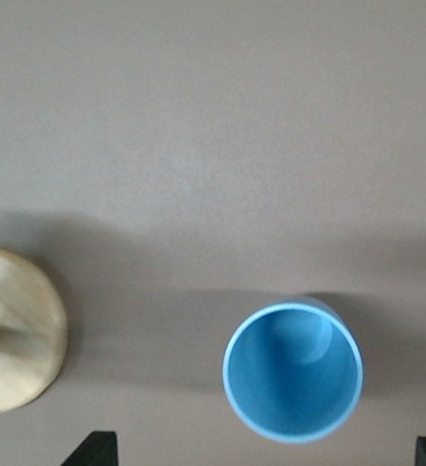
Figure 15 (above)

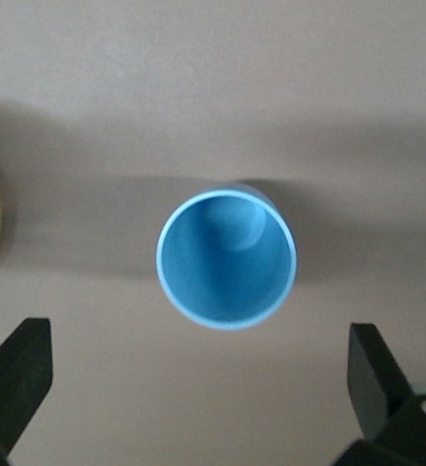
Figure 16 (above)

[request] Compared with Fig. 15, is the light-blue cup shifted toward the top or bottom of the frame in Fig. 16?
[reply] top
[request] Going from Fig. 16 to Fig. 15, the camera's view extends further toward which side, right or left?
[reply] left
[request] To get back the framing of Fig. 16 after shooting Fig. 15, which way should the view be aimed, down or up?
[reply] down
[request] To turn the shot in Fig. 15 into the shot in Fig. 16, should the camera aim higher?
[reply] no
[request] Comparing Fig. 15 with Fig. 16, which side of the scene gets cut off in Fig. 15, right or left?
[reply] right
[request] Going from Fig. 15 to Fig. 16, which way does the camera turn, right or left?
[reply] right
